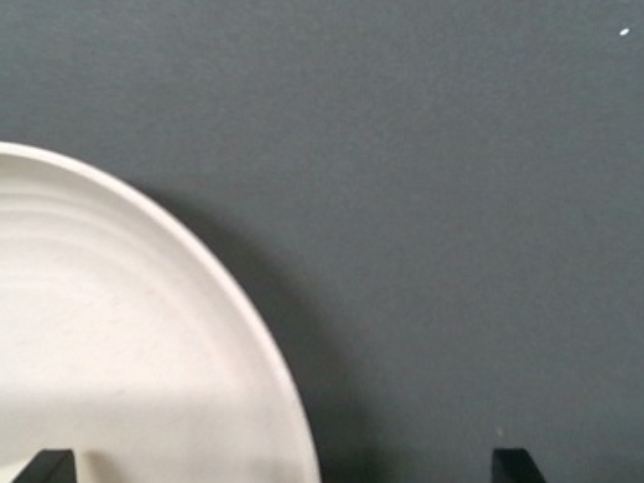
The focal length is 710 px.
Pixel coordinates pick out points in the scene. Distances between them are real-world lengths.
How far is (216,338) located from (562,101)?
11.0 centimetres

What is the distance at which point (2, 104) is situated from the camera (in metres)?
0.215

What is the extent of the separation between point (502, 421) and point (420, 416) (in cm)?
2.2

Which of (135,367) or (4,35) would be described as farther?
(4,35)

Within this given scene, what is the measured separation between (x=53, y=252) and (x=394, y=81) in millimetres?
106

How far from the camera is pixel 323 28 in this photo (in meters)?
0.195

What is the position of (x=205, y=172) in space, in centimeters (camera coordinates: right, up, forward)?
(-3.4, 2.0, 20.4)

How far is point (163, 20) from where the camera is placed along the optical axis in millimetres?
204

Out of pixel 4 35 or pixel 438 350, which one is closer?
pixel 438 350

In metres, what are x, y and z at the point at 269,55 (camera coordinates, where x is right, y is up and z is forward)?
(-0.015, 0.053, 0.199)

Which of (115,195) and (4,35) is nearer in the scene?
(115,195)

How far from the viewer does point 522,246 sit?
0.187m

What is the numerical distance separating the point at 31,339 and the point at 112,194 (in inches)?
2.08

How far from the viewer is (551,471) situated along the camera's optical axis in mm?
188

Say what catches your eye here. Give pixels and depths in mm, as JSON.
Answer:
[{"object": "plate", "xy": [2, 314], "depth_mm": 204}]

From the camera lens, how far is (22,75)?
214 mm

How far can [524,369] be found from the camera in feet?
0.619

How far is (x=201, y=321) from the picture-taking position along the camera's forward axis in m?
0.187
